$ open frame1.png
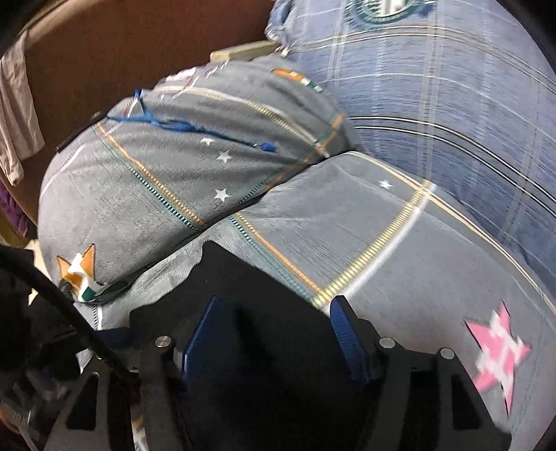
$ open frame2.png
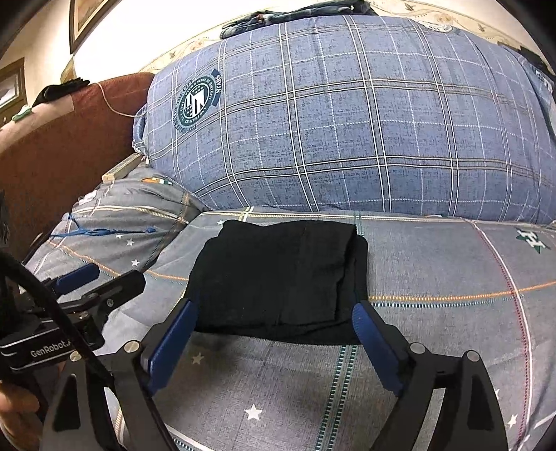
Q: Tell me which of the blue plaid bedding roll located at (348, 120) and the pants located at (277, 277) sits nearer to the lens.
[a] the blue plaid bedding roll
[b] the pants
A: [b]
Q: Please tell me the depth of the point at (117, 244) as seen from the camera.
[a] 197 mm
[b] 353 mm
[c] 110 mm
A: [b]
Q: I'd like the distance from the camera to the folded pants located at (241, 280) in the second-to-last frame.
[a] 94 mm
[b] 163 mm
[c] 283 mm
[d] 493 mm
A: [b]
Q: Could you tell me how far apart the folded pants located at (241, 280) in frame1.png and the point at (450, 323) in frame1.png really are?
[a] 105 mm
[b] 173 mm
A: [b]
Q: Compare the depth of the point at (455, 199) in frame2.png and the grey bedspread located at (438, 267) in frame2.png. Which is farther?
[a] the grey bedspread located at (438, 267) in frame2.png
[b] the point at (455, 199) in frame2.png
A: [b]
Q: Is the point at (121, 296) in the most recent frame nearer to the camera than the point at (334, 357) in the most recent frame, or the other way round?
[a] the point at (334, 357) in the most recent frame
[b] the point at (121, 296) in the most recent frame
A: [b]
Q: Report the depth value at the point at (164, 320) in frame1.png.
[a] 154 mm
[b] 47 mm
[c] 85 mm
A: [a]
